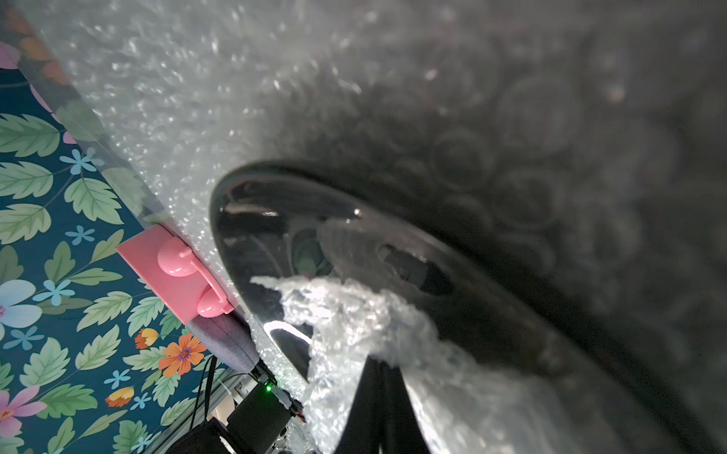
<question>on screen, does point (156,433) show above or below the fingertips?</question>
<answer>Below.</answer>
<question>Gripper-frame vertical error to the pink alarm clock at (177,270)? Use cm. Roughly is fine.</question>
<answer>6 centimeters down.</answer>
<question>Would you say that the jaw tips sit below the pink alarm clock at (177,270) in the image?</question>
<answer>Yes.</answer>
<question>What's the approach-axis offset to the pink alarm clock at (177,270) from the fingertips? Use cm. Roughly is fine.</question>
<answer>About 14 centimeters.</answer>
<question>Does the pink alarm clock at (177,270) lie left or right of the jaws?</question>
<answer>Left.</answer>
